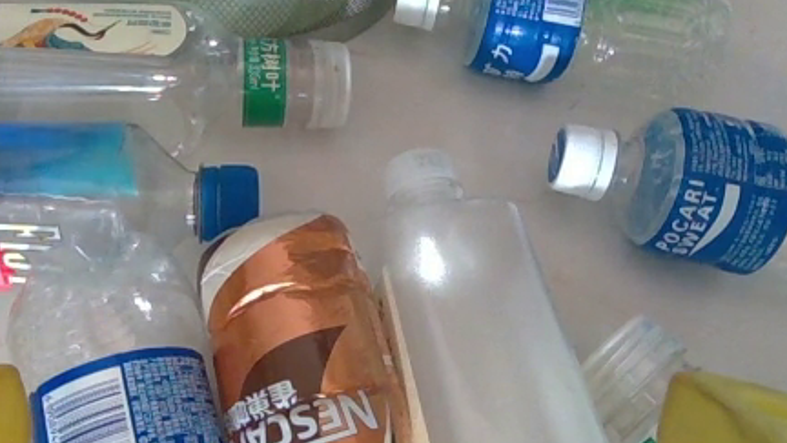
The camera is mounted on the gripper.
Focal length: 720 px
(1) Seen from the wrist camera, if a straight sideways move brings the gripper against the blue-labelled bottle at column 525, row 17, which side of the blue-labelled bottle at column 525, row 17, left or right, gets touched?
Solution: left
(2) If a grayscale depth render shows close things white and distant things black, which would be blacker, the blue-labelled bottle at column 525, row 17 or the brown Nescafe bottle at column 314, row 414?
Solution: the blue-labelled bottle
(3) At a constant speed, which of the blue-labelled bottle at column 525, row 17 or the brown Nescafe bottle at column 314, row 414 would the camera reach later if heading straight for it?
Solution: the blue-labelled bottle
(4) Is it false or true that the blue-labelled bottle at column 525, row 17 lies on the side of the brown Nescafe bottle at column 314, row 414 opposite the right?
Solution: false
